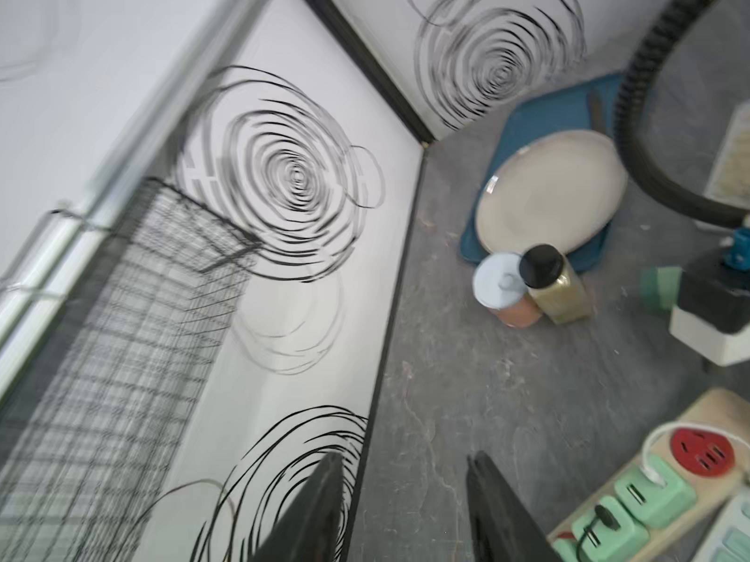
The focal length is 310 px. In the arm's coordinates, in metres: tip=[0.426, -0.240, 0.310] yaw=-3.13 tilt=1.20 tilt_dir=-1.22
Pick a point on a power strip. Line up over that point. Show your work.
Power strip: pixel (721, 410)
Going straight down, the gripper lands at: (601, 494)
Gap right in the picture ≈ 0.092 m
Gap up in the picture ≈ 0.052 m
Picture right, in the arm's axes = (cos(yaw), sin(yaw)) = (cos(-3.13), sin(-3.13)) = (-1.000, -0.012)
Picture up, in the arm's axes = (-sin(yaw), cos(yaw)) = (0.012, -1.000)
Move = gap right · picture right + gap up · picture up = 0.092 · (-1.000, -0.012) + 0.052 · (0.012, -1.000) = (-0.091, -0.053) m
New position = tip + move = (0.426, -0.240) + (-0.091, -0.053) = (0.335, -0.293) m
Distance to move = √((-0.091)² + (-0.053)²) = 0.105 m
Already lined up (within 0.02 m)? 0.105 ≥ 0.02, so no
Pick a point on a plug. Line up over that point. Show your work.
Plug: pixel (656, 504)
Going straight down, the gripper lands at: (601, 494)
Gap right in the picture ≈ 0.032 m
Gap up in the picture ≈ -0.006 m
Picture right, in the arm's axes = (cos(yaw), sin(yaw)) = (cos(-3.13), sin(-3.13)) = (-1.000, -0.012)
Picture up, in the arm's axes = (-sin(yaw), cos(yaw)) = (0.012, -1.000)
Move = gap right · picture right + gap up · picture up = 0.032 · (-1.000, -0.012) + (-0.006) · (0.012, -1.000) = (-0.032, 0.006) m
New position = tip + move = (0.426, -0.240) + (-0.032, 0.006) = (0.394, -0.234) m
Distance to move = √((-0.032)² + 0.006²) = 0.033 m
Already lined up (within 0.02 m)? 0.033 ≥ 0.02, so no
